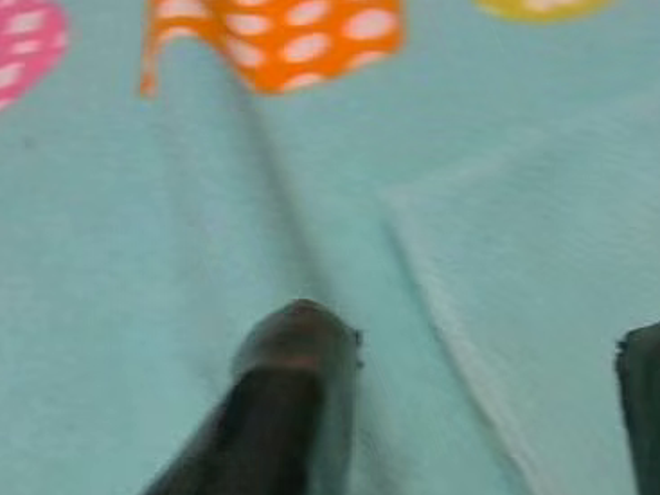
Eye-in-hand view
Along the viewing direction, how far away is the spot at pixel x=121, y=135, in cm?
28.1 cm
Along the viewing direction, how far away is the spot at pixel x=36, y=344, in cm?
21.6 cm
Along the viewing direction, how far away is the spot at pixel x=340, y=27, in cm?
29.1 cm
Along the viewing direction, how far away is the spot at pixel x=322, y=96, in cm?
26.2 cm
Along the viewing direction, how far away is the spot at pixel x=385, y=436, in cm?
16.0 cm
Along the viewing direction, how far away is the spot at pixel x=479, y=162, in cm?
21.2 cm
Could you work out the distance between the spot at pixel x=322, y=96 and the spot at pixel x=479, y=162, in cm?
7.3 cm
